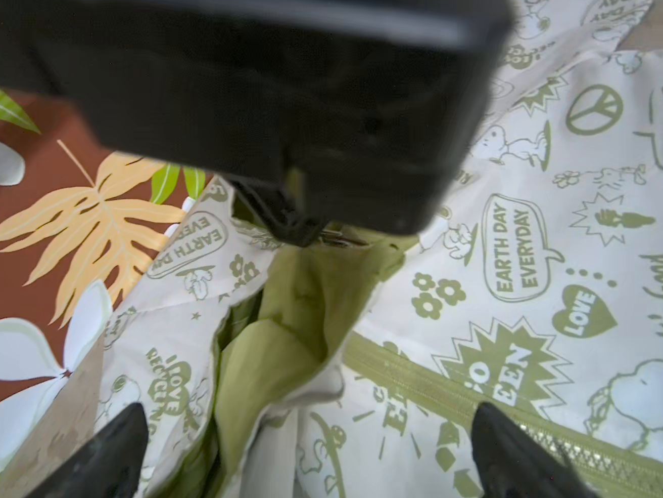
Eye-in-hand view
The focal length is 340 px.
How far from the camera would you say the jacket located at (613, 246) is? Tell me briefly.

The depth of the jacket located at (613, 246) is 20.5 centimetres.

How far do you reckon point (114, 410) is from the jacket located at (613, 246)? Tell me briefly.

A string stretched from point (114, 410) to the jacket located at (613, 246) would measure 33.3 centimetres.

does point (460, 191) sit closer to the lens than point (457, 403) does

no

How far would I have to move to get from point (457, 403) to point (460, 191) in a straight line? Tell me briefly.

Between point (457, 403) and point (460, 191), the distance is 13.7 centimetres.

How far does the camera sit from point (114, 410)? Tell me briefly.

The z-distance from the camera to point (114, 410) is 23.5 centimetres.

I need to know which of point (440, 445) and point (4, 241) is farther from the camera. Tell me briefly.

Depth comparison of point (440, 445) and point (4, 241): the farther is point (4, 241).

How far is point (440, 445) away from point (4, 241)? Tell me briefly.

As the crow flies, point (440, 445) to point (4, 241) is 47.5 centimetres.

